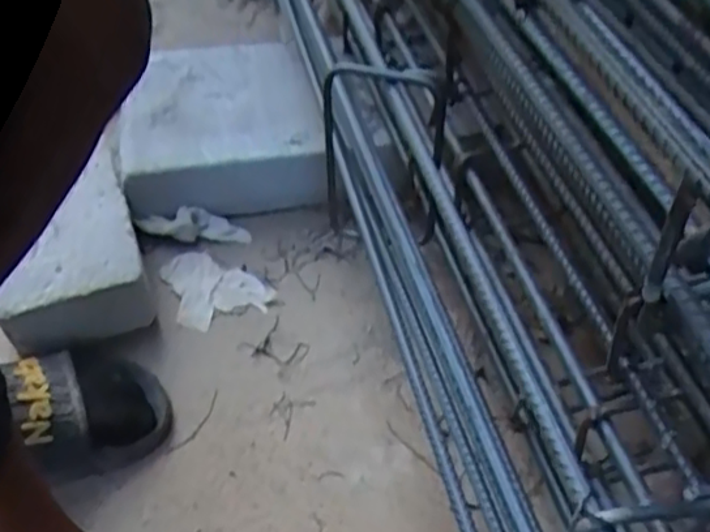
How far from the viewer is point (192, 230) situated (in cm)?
71.8

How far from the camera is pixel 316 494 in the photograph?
1.865 ft

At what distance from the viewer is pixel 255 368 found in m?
0.64

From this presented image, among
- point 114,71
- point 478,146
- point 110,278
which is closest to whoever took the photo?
point 114,71

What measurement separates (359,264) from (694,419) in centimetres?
34.2

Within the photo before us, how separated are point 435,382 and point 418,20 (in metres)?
0.30

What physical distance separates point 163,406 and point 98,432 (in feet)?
0.18

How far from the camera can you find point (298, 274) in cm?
70.6

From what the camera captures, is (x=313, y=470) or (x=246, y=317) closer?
(x=313, y=470)

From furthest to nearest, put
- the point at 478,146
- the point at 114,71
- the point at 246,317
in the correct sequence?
the point at 246,317
the point at 478,146
the point at 114,71

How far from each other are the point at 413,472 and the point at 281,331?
17.2cm

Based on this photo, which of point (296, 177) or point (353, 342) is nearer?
point (353, 342)

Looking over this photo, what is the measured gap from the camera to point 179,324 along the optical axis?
2.182ft

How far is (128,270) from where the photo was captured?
2.004 ft

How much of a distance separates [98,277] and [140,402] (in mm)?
109

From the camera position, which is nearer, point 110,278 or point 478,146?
point 478,146

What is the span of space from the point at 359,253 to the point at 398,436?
18.5 centimetres

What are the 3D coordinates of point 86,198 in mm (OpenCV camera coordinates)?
(-240, -60, 661)

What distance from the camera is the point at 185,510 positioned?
1.835 feet

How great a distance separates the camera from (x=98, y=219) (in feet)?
2.13

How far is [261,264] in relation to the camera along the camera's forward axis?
71.2 centimetres

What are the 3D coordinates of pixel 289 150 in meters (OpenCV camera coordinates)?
(-0.063, -0.111, 0.709)

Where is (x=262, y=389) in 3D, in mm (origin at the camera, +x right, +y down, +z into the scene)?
(-78, 104, 625)
